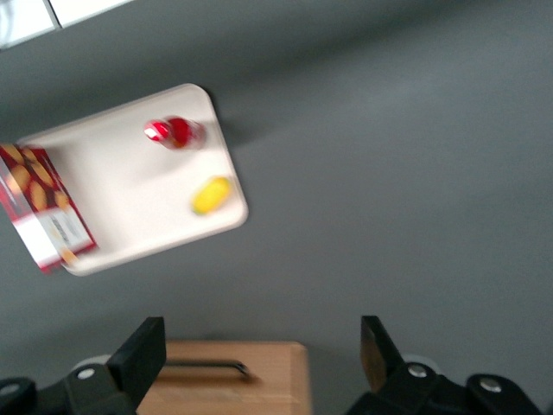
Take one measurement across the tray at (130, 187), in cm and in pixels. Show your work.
Physical size ≈ 30.2 cm
Edge pixels: (74, 201), (227, 149)
Apparent size = sqrt((227 - 74)^2 + (201 - 149)^2) = 162 px
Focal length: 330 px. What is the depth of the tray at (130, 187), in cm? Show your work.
Distance = focal length * physical size / apparent size = 330 * 30.2 / 162 = 61.5 cm
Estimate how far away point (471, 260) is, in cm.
64.7
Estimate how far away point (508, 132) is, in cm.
60.7
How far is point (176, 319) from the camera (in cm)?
65.8
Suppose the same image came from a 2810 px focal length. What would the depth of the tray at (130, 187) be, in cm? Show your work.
Distance = focal length * physical size / apparent size = 2810 * 30.2 / 162 = 523.8 cm
